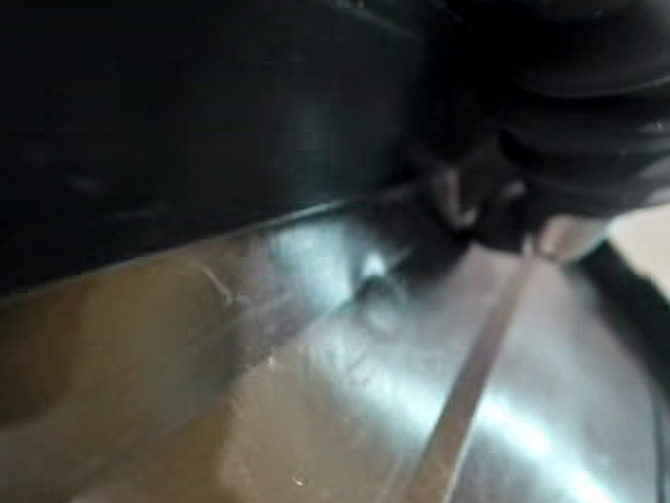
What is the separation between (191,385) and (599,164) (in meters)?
0.087

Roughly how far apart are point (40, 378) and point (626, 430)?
0.153m

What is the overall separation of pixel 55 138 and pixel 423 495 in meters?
0.080

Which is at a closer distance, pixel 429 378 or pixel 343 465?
pixel 343 465

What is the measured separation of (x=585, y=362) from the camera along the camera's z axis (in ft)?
0.380

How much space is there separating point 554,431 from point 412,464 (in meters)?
0.050

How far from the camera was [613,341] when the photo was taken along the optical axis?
143 mm

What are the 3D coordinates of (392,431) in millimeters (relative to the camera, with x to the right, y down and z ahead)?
(11, 34, 62)

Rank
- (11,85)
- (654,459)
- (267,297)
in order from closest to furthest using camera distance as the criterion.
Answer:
(11,85), (267,297), (654,459)

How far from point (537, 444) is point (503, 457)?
1.4 centimetres

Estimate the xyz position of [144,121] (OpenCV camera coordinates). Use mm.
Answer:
(-28, -19, 50)

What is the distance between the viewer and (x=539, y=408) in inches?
3.42

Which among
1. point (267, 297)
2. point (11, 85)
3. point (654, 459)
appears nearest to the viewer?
point (11, 85)

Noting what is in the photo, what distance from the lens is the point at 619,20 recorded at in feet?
0.187

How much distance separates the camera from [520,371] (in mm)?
92

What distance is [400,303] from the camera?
0.081 m

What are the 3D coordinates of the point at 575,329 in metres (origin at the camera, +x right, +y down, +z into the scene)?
(0.091, 0.030, 0.125)

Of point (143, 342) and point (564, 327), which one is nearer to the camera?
point (143, 342)

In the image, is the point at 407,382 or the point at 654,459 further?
the point at 654,459

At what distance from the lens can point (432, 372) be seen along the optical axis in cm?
7.6

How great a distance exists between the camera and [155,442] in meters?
0.043

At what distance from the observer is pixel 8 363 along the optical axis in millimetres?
39
